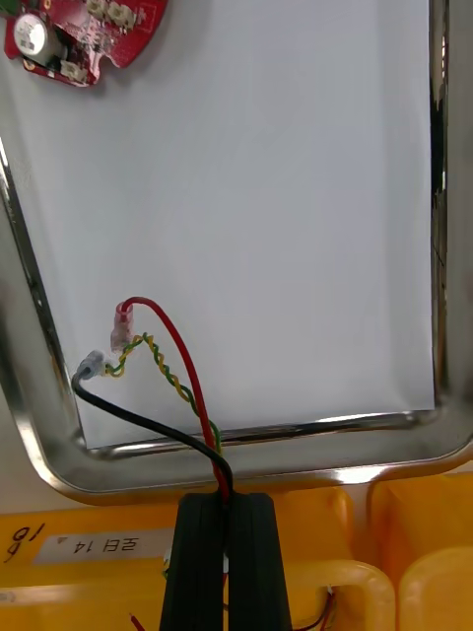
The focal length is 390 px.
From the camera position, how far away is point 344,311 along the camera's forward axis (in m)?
0.21

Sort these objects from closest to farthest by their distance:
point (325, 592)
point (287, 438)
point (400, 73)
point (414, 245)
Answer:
point (400, 73)
point (414, 245)
point (287, 438)
point (325, 592)

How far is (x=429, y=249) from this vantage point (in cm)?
20.2

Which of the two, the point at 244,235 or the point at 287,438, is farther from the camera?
the point at 287,438

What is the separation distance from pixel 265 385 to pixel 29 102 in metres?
0.19

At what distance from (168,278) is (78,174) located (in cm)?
7.0

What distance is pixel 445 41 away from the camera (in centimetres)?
17.0

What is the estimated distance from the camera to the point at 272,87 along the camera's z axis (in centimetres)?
18.2

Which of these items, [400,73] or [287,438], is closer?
[400,73]

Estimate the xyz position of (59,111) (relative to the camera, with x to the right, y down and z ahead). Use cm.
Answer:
(-8.3, -10.0, 18.9)

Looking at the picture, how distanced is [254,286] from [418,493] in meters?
0.16

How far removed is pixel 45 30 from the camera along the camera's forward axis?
15.9 centimetres

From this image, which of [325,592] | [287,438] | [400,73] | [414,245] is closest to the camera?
[400,73]

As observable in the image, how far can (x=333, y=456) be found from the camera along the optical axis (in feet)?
0.71

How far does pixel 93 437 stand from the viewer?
243mm

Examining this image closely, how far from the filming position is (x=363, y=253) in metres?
0.20

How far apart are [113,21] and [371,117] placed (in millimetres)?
123

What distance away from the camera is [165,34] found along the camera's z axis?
6.97 inches

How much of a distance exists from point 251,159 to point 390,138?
0.222 feet

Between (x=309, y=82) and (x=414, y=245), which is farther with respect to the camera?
(x=414, y=245)

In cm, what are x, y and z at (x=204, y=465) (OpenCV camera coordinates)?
(-1.4, 8.7, 22.5)

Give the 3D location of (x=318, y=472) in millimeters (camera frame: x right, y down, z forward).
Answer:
(50, 86, 213)

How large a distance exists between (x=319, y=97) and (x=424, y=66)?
49 millimetres
